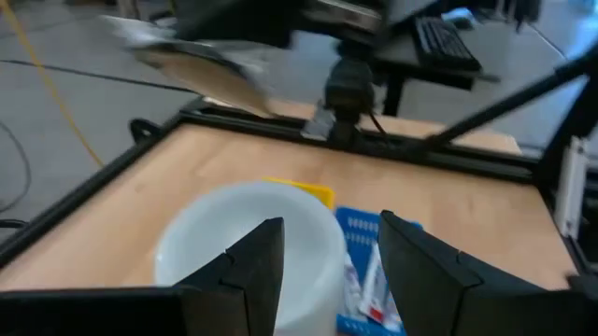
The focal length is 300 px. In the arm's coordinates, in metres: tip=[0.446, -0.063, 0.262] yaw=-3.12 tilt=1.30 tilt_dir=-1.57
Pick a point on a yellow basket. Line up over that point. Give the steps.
Yellow basket: at (327, 191)
Where the gripper would land: (316, 308)
Error right in the picture ~ 0.040 m
Error up in the picture ~ 0.268 m
Picture right, in the arm's axes = (cos(yaw), sin(yaw)) = (cos(-3.12), sin(-3.12)) = (-1.000, -0.022)
Picture up, in the arm's axes = (-sin(yaw), cos(yaw)) = (0.022, -1.000)
Move = error right * picture right + error up * picture up = 0.040 * (-1.000, -0.022) + 0.268 * (0.022, -1.000) = (-0.034, -0.269) m
New position = tip + move = (0.446, -0.063) + (-0.034, -0.269) = (0.412, -0.332) m
Length of the move = sqrt((-0.034)**2 + (-0.269)**2) = 0.271 m
Lined up before the move (within 0.02 m)? 0.271 >= 0.02, so no
